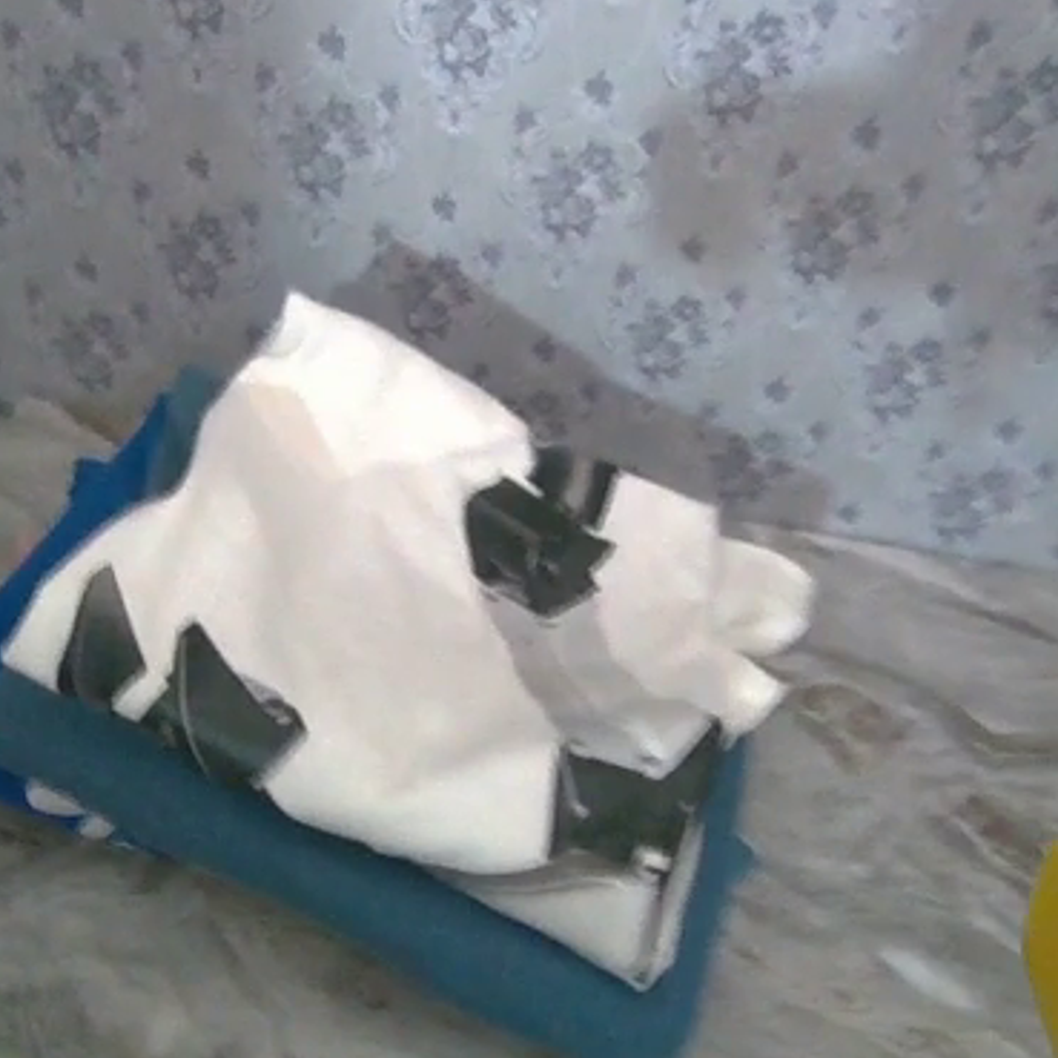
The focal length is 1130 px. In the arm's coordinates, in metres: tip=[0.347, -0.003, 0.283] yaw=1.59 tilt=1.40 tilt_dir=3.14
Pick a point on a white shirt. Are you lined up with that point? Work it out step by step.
White shirt: at (377, 580)
Going straight down, the gripper lands: below the picture
Error right in the picture ≈ -0.005 m
Error up in the picture ≈ 0.236 m
Picture right, in the arm's axes = (cos(yaw), sin(yaw)) = (cos(1.59), sin(1.59)) = (-0.019, 1.000)
Picture up, in the arm's axes = (-sin(yaw), cos(yaw)) = (-1.000, -0.019)
Move = error right × picture right + error up × picture up = -0.005 × (-0.019, 1.000) + 0.236 × (-1.000, -0.019) = (-0.236, -0.009) m
Goal = tip + move = (0.347, -0.003) + (-0.236, -0.009) = (0.111, -0.012) m
Length of the move = √((-0.236)² + (-0.009)²) = 0.236 m
Lined up (within 0.02 m)? 0.236 ≥ 0.02, so no
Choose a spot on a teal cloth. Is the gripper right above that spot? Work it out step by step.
Teal cloth: at (377, 896)
Going straight down, the gripper lands: below the picture
Error right in the picture ≈ 0.004 m
Error up in the picture ≈ 0.142 m
Picture right, in the arm's axes = (cos(yaw), sin(yaw)) = (cos(1.59), sin(1.59)) = (-0.019, 1.000)
Picture up, in the arm's axes = (-sin(yaw), cos(yaw)) = (-1.000, -0.019)
Move = error right × picture right + error up × picture up = 0.004 × (-0.019, 1.000) + 0.142 × (-1.000, -0.019) = (-0.142, 0.001) m
Goal = tip + move = (0.347, -0.003) + (-0.142, 0.001) = (0.205, -0.002) m
Length of the move = √((-0.142)² + 0.001²) = 0.142 m
Lined up (within 0.02 m)? 0.142 ≥ 0.02, so no
